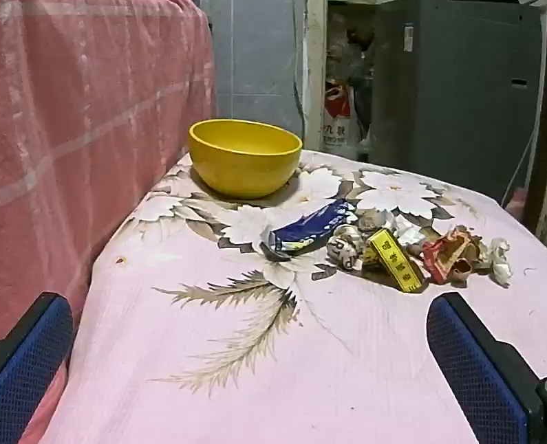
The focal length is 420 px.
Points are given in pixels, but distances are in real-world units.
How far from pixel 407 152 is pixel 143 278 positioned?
1.187 metres

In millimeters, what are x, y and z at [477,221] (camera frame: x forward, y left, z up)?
(456, -240, -4)

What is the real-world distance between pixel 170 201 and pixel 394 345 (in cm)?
26.4

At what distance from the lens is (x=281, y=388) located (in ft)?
0.795

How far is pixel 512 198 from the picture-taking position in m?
1.315

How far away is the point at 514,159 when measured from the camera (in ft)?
4.245

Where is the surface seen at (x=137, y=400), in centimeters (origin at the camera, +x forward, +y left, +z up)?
(22.4, 7.7, -10.7)

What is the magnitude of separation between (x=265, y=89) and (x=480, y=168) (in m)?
0.853

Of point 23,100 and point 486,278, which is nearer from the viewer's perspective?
point 23,100

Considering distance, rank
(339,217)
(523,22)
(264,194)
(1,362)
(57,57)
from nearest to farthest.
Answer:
(1,362)
(57,57)
(339,217)
(264,194)
(523,22)

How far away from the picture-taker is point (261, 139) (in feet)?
1.818

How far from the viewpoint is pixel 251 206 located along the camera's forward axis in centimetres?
47.3

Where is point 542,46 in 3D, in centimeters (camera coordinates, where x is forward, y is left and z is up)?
(114.7, -94.1, 56.8)

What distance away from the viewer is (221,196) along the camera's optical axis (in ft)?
1.568

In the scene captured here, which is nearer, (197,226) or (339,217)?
(197,226)

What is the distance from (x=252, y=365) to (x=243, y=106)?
721mm

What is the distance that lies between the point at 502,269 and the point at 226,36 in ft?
2.371

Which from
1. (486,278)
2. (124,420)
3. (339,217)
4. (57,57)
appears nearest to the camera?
(124,420)

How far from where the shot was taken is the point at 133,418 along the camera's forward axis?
0.695ft

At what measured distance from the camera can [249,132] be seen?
55.5cm

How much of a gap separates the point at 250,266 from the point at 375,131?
1.447m

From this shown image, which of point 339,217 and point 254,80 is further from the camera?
point 254,80

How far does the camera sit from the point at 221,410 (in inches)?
8.80
